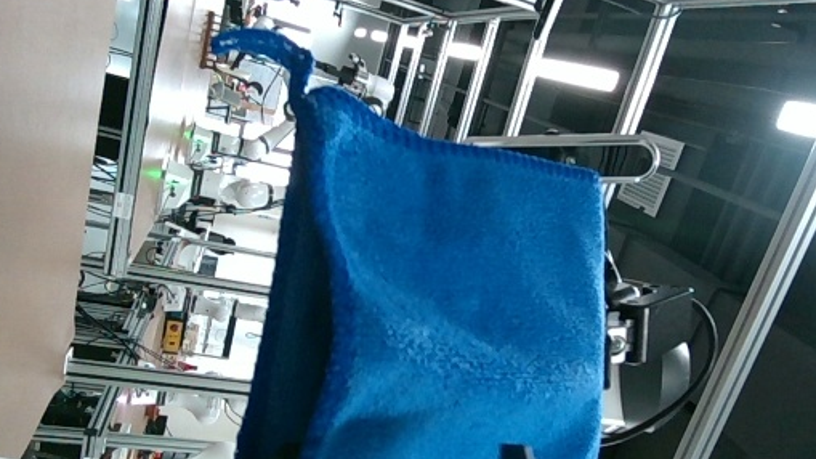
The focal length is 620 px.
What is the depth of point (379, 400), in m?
0.144
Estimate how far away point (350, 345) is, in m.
0.140
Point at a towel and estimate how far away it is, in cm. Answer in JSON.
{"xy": [438, 355], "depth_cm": 15.0}
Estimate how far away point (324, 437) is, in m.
0.141
